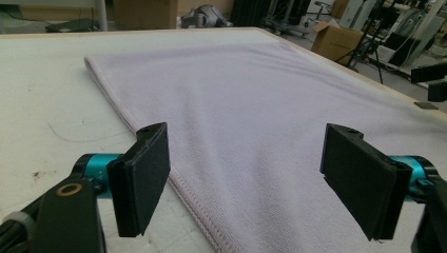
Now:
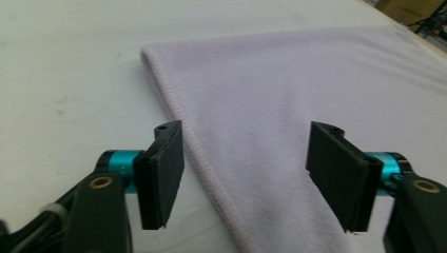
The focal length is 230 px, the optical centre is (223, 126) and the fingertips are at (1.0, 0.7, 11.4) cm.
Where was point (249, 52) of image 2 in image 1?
[162, 59]
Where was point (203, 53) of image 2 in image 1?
[128, 59]
